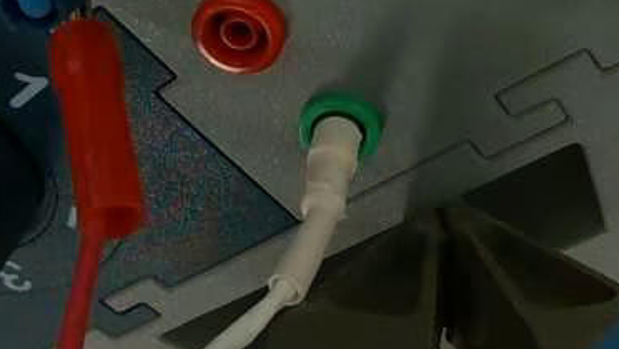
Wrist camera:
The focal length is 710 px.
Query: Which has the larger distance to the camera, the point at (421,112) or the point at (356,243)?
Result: My answer is the point at (356,243).
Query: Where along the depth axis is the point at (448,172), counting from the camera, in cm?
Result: It's roughly 12.4 centimeters from the lens.
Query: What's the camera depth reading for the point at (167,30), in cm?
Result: Close to 11.2 centimeters.
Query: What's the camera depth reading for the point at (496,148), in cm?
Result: Somewhere near 11.9 centimeters.
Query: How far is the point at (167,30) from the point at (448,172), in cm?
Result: approx 5.3 centimeters
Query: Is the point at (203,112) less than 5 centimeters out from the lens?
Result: Nope
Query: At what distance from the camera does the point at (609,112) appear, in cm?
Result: Maybe 11.0 centimeters.
